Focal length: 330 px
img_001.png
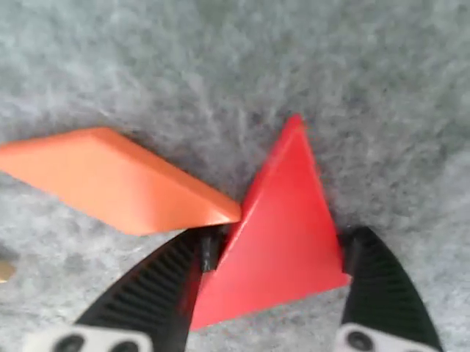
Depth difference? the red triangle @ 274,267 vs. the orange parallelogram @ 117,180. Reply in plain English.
Roughly 2.2 centimeters.

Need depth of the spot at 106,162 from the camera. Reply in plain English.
Close to 8.9 centimeters.

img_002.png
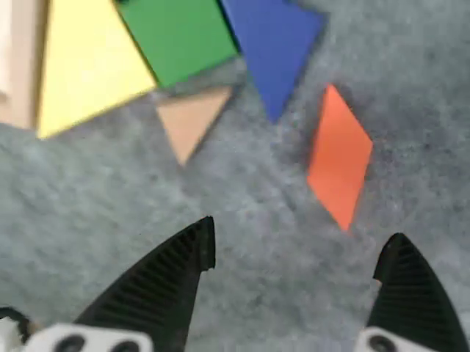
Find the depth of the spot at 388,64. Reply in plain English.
14.8 centimeters.

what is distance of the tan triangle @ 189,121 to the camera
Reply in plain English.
15.6 centimeters, roughly.

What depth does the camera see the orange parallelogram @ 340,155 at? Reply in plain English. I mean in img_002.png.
About 15.8 centimeters.

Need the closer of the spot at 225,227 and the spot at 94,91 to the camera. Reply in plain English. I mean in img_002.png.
The spot at 94,91 is nearer the lens.

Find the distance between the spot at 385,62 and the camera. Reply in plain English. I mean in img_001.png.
Around 8.4 centimeters.

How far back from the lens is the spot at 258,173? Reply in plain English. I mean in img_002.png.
Depth: 17.6 centimeters.

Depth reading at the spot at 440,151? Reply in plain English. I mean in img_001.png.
Close to 9.8 centimeters.

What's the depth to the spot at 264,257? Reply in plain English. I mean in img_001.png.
The depth is 11.2 centimeters.

